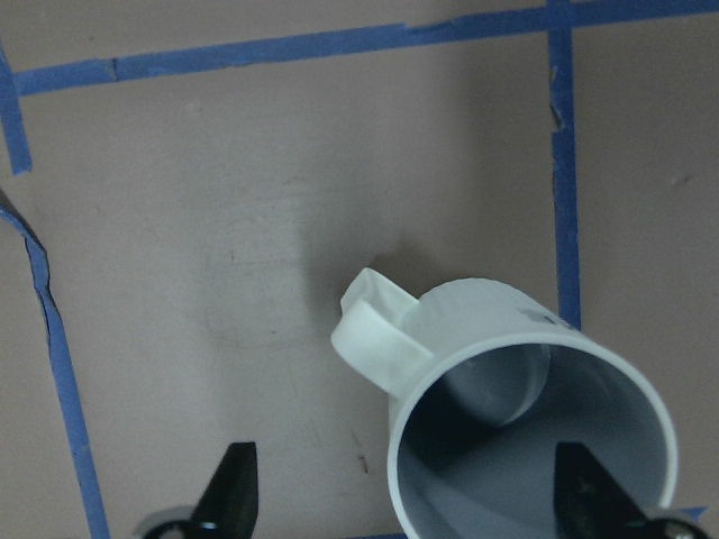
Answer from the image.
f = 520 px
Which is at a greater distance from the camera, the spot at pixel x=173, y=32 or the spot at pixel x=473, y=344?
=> the spot at pixel x=173, y=32
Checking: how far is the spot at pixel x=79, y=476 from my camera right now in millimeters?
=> ~261 mm
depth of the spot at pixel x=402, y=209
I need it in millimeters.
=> ~233 mm
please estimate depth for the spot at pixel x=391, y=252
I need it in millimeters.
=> ~237 mm
